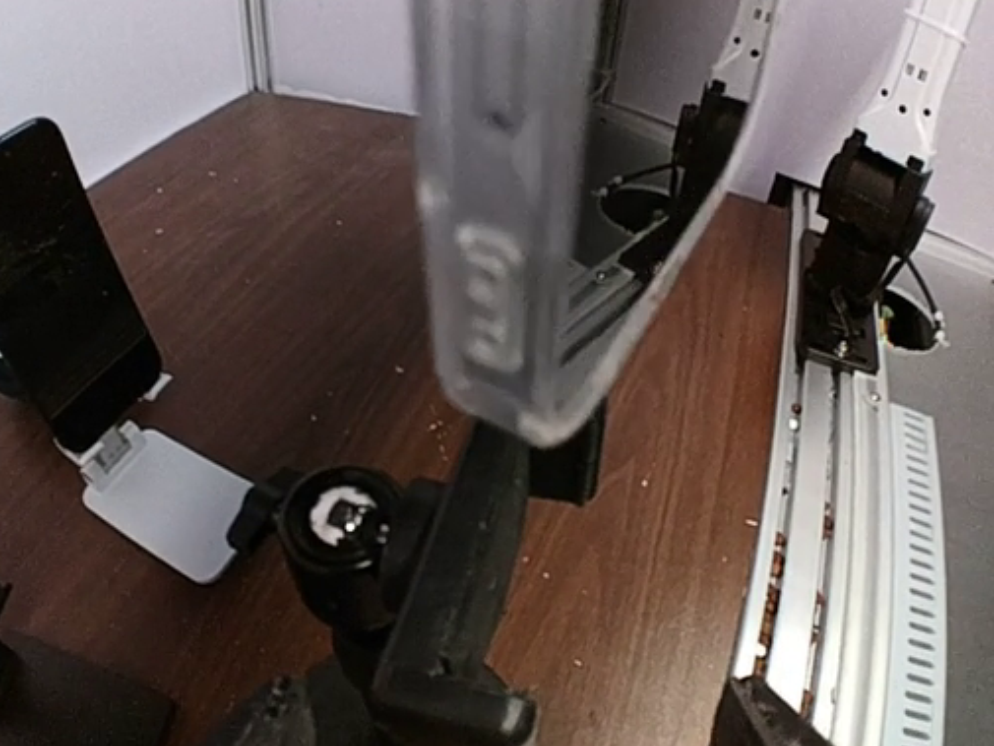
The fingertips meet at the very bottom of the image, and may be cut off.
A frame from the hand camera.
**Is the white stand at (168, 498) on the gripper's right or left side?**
Hmm, left.

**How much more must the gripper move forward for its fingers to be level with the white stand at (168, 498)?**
About 21.3cm.

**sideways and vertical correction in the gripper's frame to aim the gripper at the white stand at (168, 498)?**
Move the gripper 19.6cm to the left and 11.8cm down.

